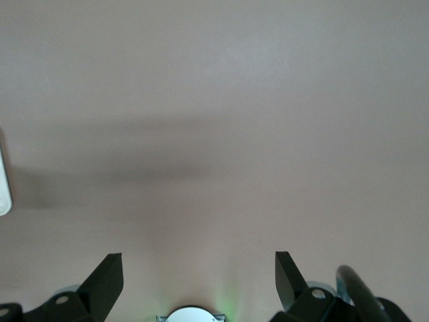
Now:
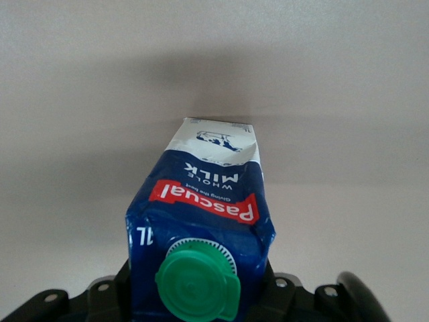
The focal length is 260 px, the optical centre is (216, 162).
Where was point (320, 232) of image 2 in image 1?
[279, 194]
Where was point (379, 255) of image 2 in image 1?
[312, 209]
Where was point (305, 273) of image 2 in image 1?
[272, 223]
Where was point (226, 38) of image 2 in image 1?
[232, 89]
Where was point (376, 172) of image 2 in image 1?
[305, 157]
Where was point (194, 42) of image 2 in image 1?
[217, 90]
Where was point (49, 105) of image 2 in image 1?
[137, 116]
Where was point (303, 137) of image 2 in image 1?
[268, 137]
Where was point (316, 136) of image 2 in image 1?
[274, 137]
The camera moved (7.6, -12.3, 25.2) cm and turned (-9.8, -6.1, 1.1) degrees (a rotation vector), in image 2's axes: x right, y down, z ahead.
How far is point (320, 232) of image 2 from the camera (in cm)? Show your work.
Same point in image 1: (279, 194)
Lens distortion: small
With the camera's turn undone = (279, 194) rotated by (9.8, 6.1, -1.1) degrees = (309, 148)
Disparity in y = 148 - 232 = -84 px
Pixels from centre = 148 - 162 = -14 px
Depth = (focal length · move down - pixels from centre · move ahead) / disparity = (260 · (-12.3) - (-14) · 25.2) / (-84) = (-3198 - (-352.8)) / (-84) = -2845.2 / (-84) = 33.9 cm
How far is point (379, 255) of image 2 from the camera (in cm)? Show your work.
Same point in image 1: (312, 209)
Lens distortion: small
With the camera's turn undone = (312, 209) rotated by (9.8, 6.1, -1.1) degrees = (344, 163)
Disparity in y = 163 - 255 = -92 px
Pixels from centre = 163 - 162 = 1 px
Depth = (focal length · move down - pixels from centre · move ahead) / disparity = (260 · (-12.3) - 1 · 25.2) / (-92) = (-3198 - 25.2) / (-92) = -3223.2 / (-92) = 35.0 cm
